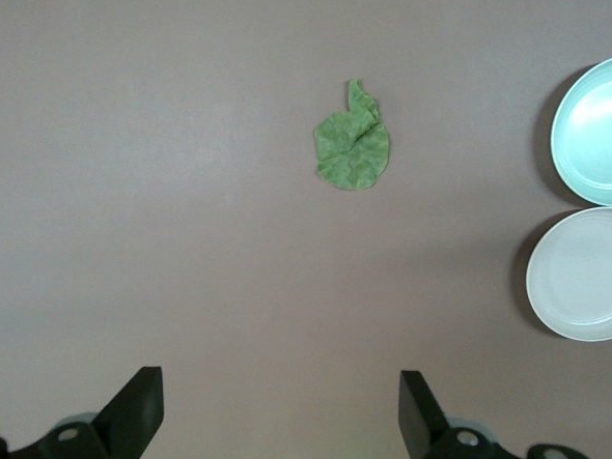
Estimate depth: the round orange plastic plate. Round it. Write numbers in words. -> no round orange plastic plate in view
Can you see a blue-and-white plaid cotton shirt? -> no
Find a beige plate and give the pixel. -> 584,277
